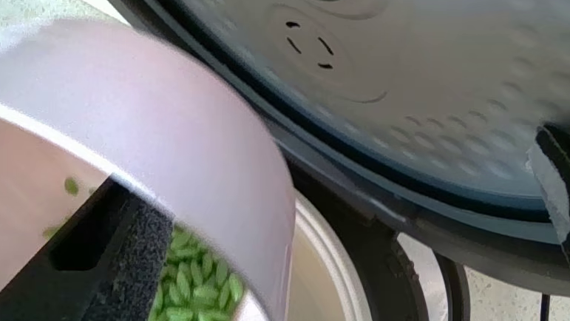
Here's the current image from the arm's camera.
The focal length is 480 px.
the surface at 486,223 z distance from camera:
18 centimeters
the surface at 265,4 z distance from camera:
18 centimeters
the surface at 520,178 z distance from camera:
15 centimeters
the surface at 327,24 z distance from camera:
16 centimeters
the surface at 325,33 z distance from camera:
16 centimeters
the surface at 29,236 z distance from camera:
15 centimeters
